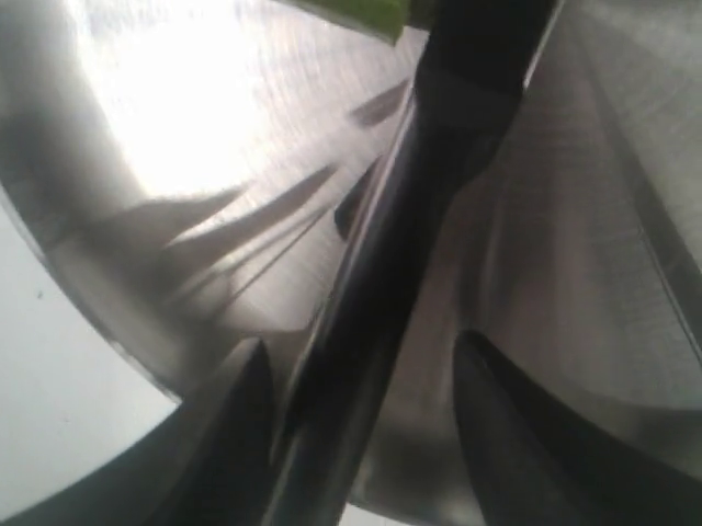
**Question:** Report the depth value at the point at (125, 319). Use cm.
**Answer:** 14.4

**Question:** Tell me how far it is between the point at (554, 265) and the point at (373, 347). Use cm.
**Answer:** 4.9

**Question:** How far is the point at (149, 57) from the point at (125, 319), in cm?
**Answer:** 6.7

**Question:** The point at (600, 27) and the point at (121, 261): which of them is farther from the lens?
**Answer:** point at (121, 261)

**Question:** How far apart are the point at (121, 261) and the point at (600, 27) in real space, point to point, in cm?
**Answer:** 12.3

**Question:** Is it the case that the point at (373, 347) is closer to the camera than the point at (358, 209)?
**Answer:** Yes.

